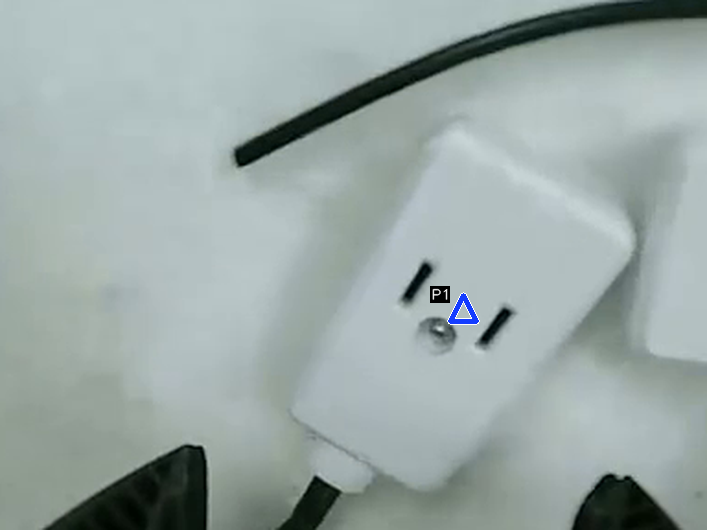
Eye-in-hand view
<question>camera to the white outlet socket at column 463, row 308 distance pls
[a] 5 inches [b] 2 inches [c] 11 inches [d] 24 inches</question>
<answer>[a] 5 inches</answer>
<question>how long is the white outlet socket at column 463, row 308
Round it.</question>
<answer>2 inches</answer>
